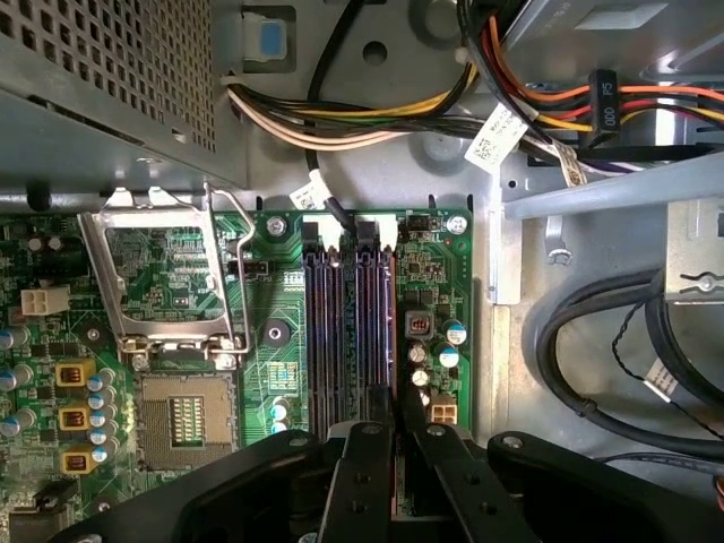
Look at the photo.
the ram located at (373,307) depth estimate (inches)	6.4
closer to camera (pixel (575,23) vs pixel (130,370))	pixel (575,23)
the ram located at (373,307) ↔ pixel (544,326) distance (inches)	3.2
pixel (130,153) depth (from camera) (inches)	3.9
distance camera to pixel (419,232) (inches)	7.0
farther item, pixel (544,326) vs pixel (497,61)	pixel (544,326)
